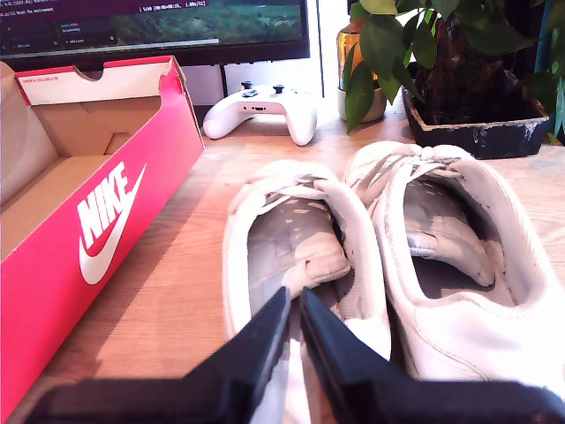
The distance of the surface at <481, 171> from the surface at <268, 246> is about 138 mm.
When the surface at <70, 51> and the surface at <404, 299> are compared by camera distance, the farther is the surface at <70, 51>.
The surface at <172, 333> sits 286 mm from the camera.
